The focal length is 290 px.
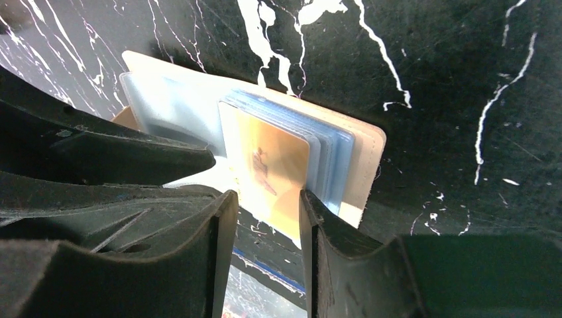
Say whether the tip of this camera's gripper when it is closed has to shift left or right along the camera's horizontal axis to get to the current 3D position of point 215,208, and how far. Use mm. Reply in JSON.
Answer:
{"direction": "left", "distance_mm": 18}

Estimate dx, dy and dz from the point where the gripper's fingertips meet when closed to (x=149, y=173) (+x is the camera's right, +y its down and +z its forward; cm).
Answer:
(-7.5, -1.1, 2.9)

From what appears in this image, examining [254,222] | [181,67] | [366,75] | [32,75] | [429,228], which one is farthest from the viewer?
[32,75]

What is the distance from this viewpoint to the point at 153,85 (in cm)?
17.7

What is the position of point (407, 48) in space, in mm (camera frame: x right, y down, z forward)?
(40, -36, 90)

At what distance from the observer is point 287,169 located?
147 mm

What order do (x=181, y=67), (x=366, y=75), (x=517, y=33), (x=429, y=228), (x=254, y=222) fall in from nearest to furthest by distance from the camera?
(x=517, y=33)
(x=366, y=75)
(x=429, y=228)
(x=181, y=67)
(x=254, y=222)

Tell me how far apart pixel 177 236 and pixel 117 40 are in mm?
161

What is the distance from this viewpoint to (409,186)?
126 millimetres

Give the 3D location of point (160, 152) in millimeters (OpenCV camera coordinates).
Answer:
(-72, -6, 169)

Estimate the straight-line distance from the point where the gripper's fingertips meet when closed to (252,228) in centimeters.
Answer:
11.9

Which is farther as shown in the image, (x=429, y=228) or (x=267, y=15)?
(x=429, y=228)

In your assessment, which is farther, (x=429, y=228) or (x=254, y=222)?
(x=254, y=222)

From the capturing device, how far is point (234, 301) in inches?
22.18

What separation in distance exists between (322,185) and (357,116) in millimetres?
41

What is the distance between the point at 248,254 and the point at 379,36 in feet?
0.89

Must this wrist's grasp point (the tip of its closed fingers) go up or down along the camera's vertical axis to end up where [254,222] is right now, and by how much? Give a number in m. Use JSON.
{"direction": "down", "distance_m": 0.035}

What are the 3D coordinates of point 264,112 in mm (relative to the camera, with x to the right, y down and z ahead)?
(-8, -24, 138)

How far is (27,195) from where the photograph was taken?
0.378ft

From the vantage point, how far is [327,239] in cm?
8.0

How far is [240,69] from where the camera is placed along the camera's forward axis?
0.14 meters

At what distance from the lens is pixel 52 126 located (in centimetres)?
14.2

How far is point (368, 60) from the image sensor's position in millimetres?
100

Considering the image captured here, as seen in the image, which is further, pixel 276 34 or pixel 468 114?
pixel 276 34
